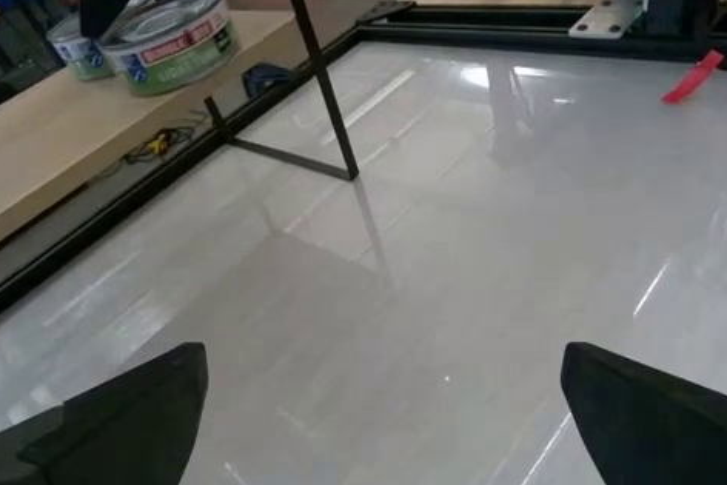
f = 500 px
Measured sideways from the fingers, the position of the silver-lidded can at pixel (171, 40) is 0.115 m to the left.
The axial distance from the jaws to the silver-lidded can at pixel (171, 40) is 0.237 m.
